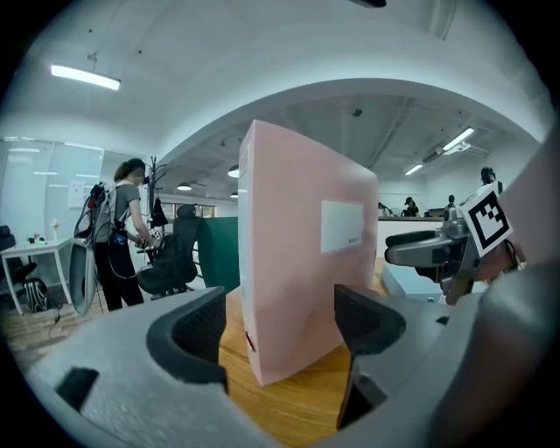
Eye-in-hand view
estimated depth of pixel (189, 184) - 15.7 feet
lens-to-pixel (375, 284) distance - 1.3 feet
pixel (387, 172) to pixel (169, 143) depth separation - 10.0 feet
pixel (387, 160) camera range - 13.7 feet
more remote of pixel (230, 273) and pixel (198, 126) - pixel (198, 126)
